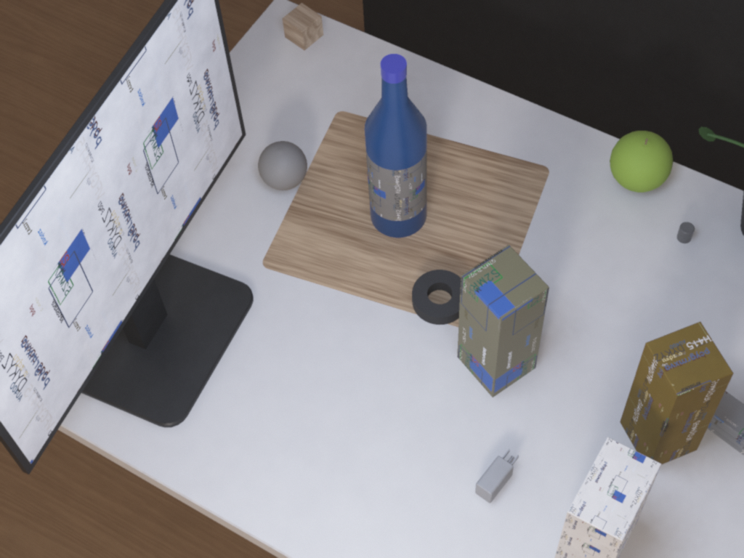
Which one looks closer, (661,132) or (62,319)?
(62,319)

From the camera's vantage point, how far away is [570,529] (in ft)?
4.125

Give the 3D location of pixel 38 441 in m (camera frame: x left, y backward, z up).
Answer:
(0.363, -1.312, -0.176)

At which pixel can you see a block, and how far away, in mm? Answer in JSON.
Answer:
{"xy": [303, 26], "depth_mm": 1755}

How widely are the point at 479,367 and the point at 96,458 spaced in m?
0.943

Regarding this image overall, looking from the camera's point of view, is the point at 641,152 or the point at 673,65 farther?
the point at 673,65

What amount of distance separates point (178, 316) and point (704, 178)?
2.389ft

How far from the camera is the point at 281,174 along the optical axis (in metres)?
1.603

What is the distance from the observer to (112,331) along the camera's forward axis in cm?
139.1

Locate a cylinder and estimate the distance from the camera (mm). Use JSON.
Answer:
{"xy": [685, 232], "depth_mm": 1563}

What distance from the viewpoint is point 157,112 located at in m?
1.305

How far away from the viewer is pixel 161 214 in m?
1.404

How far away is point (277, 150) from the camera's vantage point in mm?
1606

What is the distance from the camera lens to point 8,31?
268.6 centimetres

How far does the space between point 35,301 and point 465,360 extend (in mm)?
538

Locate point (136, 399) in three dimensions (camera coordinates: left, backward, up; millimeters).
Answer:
(290, -1484, -148)

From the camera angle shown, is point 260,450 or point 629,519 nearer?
point 629,519

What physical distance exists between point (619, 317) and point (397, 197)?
32.0cm

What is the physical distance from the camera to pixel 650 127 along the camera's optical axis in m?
2.015
